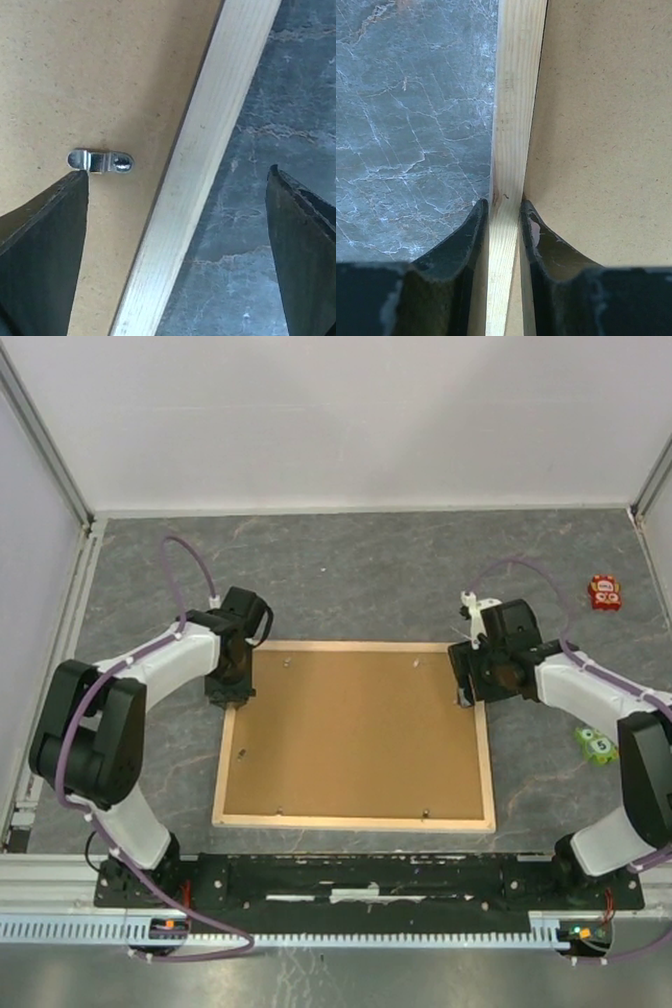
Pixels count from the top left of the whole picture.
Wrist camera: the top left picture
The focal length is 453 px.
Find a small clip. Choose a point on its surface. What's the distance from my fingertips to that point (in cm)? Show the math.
Where the fingertips would meet: pixel (176, 179), depth ≈ 15.0 cm
Small clip: pixel (100, 159), depth ≈ 16.8 cm
Ahead = object depth - fingertip depth = 16.8 - 15.0 = 1.8 cm
Right of the fingertips ≈ -2.8 cm
Down from the fingertips ≈ -0.6 cm
Straight-line distance = √(ahead² + right² + down²) = √(1.8² + (-2.8)² + (-0.6)²) = 3.4 cm
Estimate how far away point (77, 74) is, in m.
0.158
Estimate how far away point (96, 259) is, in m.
0.184
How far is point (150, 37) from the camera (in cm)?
15.3
